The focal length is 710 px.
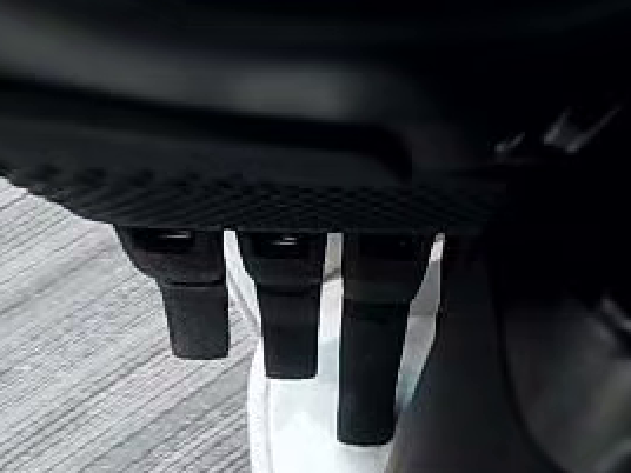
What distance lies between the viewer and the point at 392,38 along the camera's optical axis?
5.7 centimetres

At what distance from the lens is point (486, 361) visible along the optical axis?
0.059 m

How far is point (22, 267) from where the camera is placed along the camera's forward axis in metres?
0.713

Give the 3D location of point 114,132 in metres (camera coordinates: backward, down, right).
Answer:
(-0.064, -0.008, -0.017)

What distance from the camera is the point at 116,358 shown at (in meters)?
0.661

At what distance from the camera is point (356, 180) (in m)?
0.067

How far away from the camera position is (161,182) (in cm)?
7.4

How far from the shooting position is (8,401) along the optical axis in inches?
25.53

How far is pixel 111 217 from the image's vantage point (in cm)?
8.5

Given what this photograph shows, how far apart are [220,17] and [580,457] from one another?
0.043 meters

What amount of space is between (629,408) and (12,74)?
0.054 m

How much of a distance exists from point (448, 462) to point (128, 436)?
61.2 cm

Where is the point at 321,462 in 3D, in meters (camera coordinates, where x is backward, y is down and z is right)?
(-0.191, 0.063, 0.001)

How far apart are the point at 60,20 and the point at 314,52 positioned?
0.060 ft

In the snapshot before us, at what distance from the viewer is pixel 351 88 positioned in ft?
0.195

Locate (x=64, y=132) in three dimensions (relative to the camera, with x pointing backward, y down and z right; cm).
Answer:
(-6.4, -0.8, -2.1)
